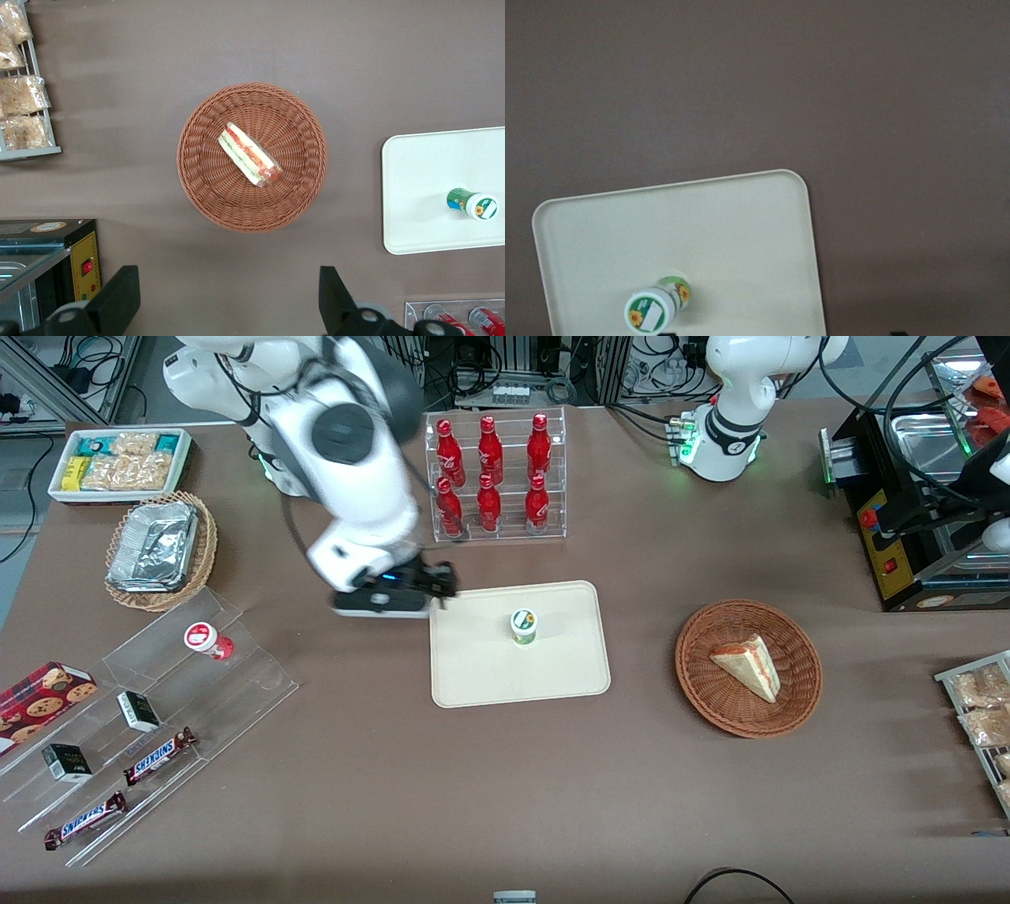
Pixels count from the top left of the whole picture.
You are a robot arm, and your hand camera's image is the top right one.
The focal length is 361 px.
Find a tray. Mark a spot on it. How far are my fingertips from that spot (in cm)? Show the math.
Where the fingertips would meet: pixel (785, 335), depth ~ 15.5 cm
Tray: pixel (737, 231), depth ~ 50.2 cm
Ahead = object depth - fingertip depth = 50.2 - 15.5 = 34.7 cm
Right of the fingertips ~ -8.8 cm
Down from the fingertips ~ -2.6 cm
Distance = sqrt(ahead**2 + right**2 + down**2) = sqrt(34.7**2 + (-8.8)**2 + (-2.6)**2) = 35.9 cm
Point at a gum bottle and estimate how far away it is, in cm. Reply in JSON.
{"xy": [651, 308], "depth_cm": 40.7}
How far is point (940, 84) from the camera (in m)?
0.488
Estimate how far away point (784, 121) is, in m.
0.493
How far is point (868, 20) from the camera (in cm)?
48.3
